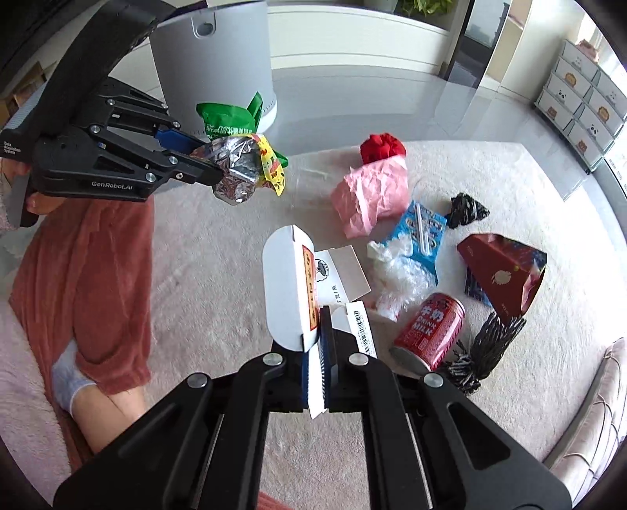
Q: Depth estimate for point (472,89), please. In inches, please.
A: approx. 31.1 inches
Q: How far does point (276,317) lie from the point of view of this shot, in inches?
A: approx. 3.6 inches
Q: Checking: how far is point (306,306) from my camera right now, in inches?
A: approx. 3.8 inches
